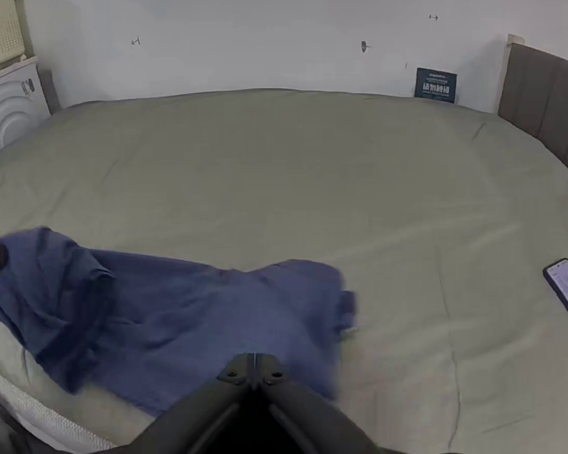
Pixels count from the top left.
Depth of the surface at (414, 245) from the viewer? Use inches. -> 15.3
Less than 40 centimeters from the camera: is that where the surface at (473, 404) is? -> yes
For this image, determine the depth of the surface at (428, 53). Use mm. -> 935
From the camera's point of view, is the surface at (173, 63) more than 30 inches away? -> yes
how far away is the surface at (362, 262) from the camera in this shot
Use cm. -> 36.7
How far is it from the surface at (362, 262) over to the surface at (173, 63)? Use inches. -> 47.3
